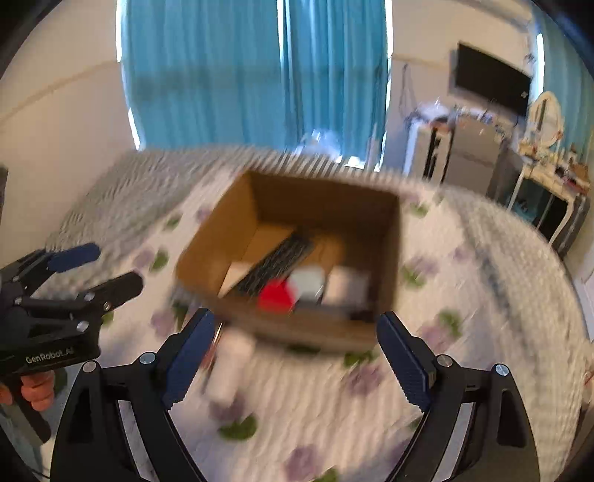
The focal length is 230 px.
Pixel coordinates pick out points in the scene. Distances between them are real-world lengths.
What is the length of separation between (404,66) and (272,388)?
2143 millimetres

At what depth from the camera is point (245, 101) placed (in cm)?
136.6

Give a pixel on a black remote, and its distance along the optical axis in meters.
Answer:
(276, 265), 0.299 meters

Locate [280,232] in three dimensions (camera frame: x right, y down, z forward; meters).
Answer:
(-0.026, -0.026, 0.366)

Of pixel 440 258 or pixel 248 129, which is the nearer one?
pixel 440 258

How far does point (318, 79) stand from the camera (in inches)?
66.10

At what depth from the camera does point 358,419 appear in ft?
0.616

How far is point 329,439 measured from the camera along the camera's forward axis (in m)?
0.177

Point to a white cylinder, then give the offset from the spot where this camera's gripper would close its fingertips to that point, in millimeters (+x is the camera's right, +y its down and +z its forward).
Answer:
(232, 365), offset (-72, 92, 93)

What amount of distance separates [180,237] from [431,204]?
0.469 m

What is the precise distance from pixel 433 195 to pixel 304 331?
391 millimetres

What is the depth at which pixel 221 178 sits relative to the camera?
0.483 meters

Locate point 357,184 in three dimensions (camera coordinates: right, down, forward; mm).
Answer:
(77, -82, 276)

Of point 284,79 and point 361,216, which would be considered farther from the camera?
point 284,79

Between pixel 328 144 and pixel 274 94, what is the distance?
0.669 metres

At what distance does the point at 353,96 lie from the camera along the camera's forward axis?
5.503ft

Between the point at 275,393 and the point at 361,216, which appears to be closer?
the point at 275,393

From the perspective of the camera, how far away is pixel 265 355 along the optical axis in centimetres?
25.6

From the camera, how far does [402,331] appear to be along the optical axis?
0.281 feet

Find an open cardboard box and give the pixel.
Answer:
(386, 238)
